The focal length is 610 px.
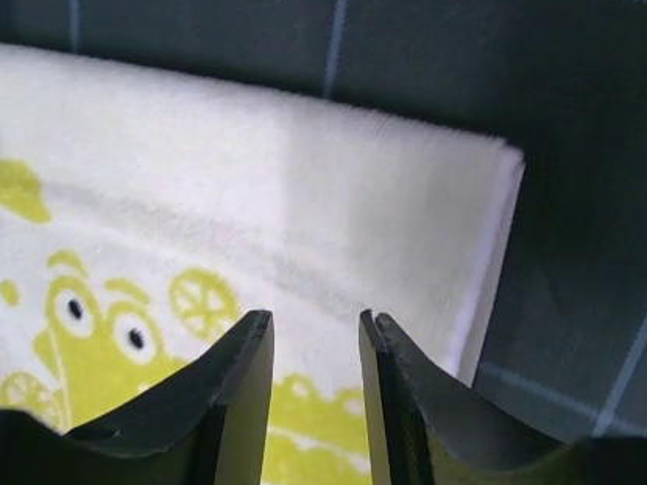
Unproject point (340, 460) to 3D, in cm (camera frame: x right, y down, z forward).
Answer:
(0.6, 7.9, 21.9)

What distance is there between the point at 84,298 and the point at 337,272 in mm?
124

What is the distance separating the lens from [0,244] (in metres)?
0.278

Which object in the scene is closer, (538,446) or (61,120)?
(538,446)

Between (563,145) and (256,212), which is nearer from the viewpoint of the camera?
(563,145)

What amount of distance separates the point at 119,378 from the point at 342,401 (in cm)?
11.2

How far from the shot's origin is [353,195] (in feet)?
0.613

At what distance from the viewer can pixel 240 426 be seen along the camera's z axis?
3.75 inches

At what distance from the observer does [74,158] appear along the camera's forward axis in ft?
0.781

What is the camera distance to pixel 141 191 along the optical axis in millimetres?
232

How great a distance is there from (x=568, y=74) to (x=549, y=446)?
0.107 metres

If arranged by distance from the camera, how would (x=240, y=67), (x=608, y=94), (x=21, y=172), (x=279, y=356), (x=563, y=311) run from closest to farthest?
1. (x=608, y=94)
2. (x=563, y=311)
3. (x=240, y=67)
4. (x=279, y=356)
5. (x=21, y=172)

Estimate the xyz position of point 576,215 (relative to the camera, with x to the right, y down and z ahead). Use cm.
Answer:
(6.6, -0.7, 15.9)

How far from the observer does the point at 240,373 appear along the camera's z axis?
9.9 centimetres

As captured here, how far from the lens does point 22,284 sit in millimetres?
280

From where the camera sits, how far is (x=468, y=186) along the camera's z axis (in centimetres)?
16.5

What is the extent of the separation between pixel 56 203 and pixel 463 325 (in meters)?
0.172

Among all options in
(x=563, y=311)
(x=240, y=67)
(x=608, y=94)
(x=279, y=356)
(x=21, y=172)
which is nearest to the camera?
(x=608, y=94)

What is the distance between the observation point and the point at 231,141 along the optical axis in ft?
0.662

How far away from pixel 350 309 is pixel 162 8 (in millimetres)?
118

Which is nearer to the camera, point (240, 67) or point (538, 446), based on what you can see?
point (538, 446)

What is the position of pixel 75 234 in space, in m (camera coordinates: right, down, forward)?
(-0.102, -0.003, 0.251)

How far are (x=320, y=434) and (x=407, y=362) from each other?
0.125m
